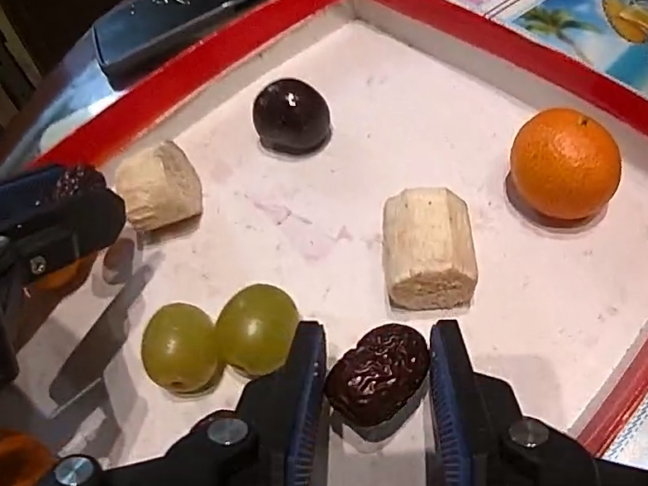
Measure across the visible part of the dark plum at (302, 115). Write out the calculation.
Physical size ≈ 2.9 cm
Opposite edges: (253, 122), (329, 112)
Size in the image = √((329 − 253)² + (122 − 112)²) = 77 px
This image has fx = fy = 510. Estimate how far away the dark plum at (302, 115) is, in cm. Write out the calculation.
Depth = focal length × physical size / size in the image = 510 × 2.9 / 77 = 19.2 cm
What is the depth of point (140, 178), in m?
0.160
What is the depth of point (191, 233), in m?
0.177
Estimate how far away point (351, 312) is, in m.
0.152
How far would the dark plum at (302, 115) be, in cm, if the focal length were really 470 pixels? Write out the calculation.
Depth = focal length × physical size / size in the image = 470 × 2.9 / 77 = 17.7 cm
